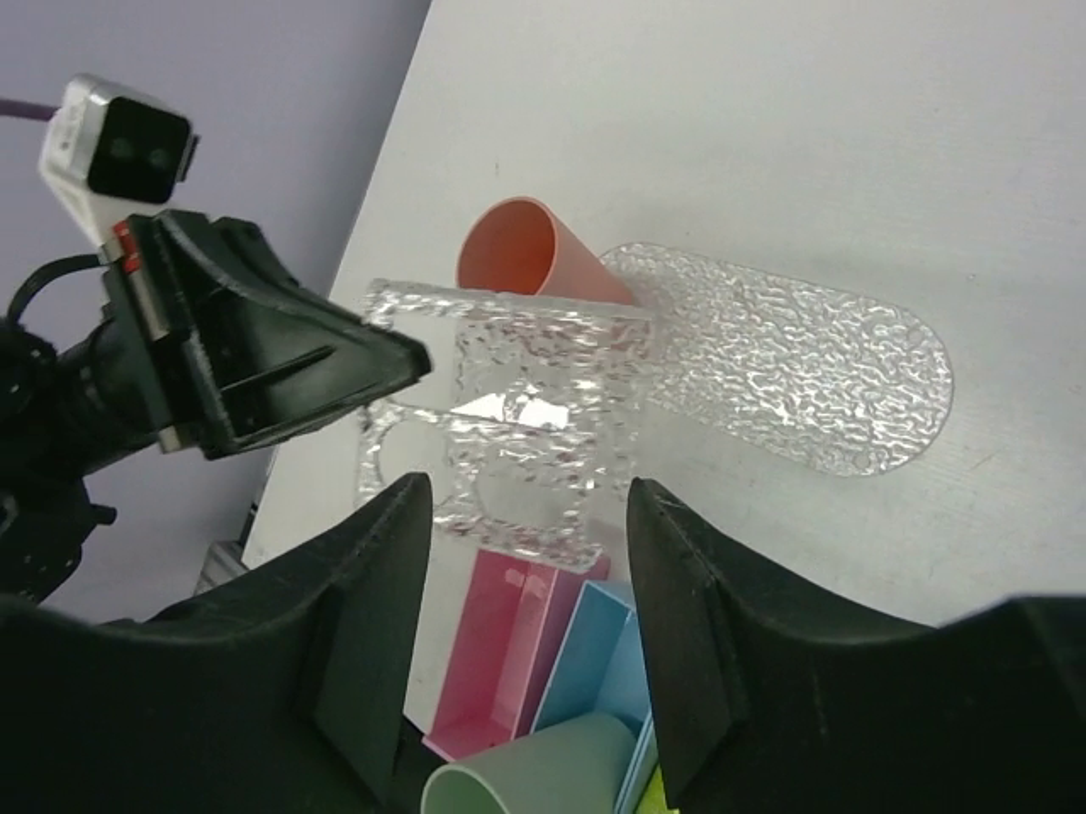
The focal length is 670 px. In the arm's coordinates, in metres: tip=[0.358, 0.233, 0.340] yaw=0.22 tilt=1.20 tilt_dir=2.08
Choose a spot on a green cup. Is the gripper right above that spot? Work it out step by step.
Green cup: at (567, 767)
Spot straight below the gripper: (848, 540)
Offset right in the image ≈ -0.148 m
Offset up in the image ≈ -0.132 m
Image right, in the arm's axes = (cos(yaw), sin(yaw)) = (cos(0.22), sin(0.22)) = (0.976, 0.218)
Image up, in the arm's axes = (-sin(yaw), cos(yaw)) = (-0.218, 0.976)
Move = offset right × image right + offset up × image up = -0.148 × (0.976, 0.218) + (-0.132) × (-0.218, 0.976) = (-0.116, -0.161) m
New position = tip + move = (0.358, 0.233) + (-0.116, -0.161) = (0.242, 0.072) m
Distance to move = √((-0.116)² + (-0.161)²) = 0.198 m
Lined up (within 0.02 m)? 0.198 ≥ 0.02, so no
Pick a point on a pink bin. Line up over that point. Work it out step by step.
Pink bin: at (518, 609)
Spot straight below the gripper: (848, 540)
Offset right in the image ≈ -0.257 m
Offset up in the image ≈ -0.050 m
Image right, in the arm's axes = (cos(yaw), sin(yaw)) = (cos(0.22), sin(0.22)) = (0.976, 0.218)
Image up, in the arm's axes = (-sin(yaw), cos(yaw)) = (-0.218, 0.976)
Move = offset right × image right + offset up × image up = -0.257 × (0.976, 0.218) + (-0.050) × (-0.218, 0.976) = (-0.240, -0.105) m
New position = tip + move = (0.358, 0.233) + (-0.240, -0.105) = (0.118, 0.128) m
Distance to move = √((-0.240)² + (-0.105)²) = 0.262 m
Lined up before moving (within 0.02 m)? 0.262 ≥ 0.02, so no
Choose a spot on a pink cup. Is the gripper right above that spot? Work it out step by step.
Pink cup: at (518, 250)
Spot straight below the gripper: (848, 540)
Offset right in the image ≈ -0.192 m
Offset up in the image ≈ 0.215 m
Image right, in the arm's axes = (cos(yaw), sin(yaw)) = (cos(0.22), sin(0.22)) = (0.976, 0.218)
Image up, in the arm's axes = (-sin(yaw), cos(yaw)) = (-0.218, 0.976)
Move = offset right × image right + offset up × image up = -0.192 × (0.976, 0.218) + 0.215 × (-0.218, 0.976) = (-0.234, 0.168) m
New position = tip + move = (0.358, 0.233) + (-0.234, 0.168) = (0.124, 0.401) m
Distance to move = √((-0.234)² + 0.168²) = 0.288 m
Lined up (within 0.02 m)? 0.288 ≥ 0.02, so no
